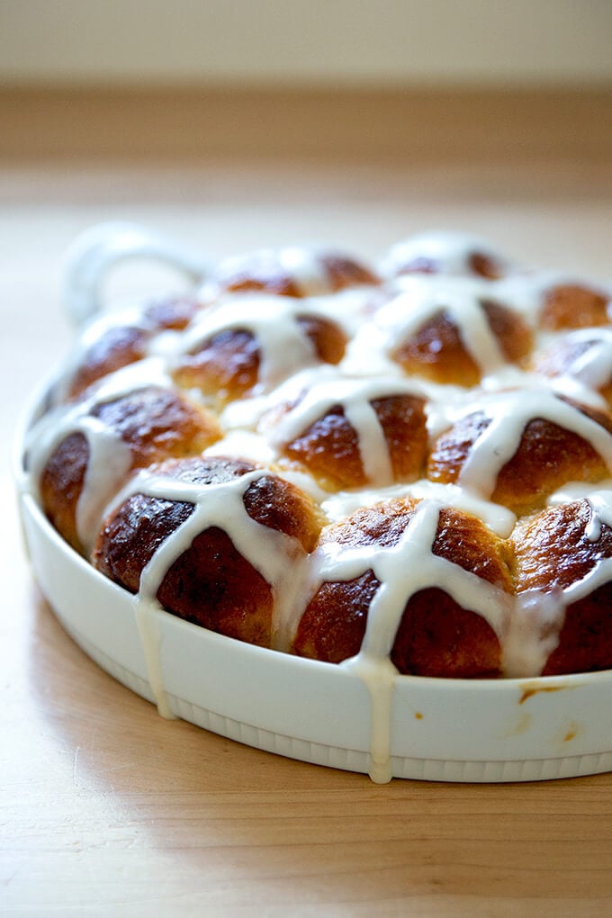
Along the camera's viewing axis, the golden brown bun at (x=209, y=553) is 0.507 meters out.
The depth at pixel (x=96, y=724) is 0.528 meters.
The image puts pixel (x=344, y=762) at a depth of 0.504 meters.
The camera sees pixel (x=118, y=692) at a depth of 0.541 meters.
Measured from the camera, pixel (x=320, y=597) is 0.497 meters away.
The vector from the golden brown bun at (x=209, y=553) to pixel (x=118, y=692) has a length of 0.068 meters.
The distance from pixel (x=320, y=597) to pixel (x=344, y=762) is 0.053 meters.
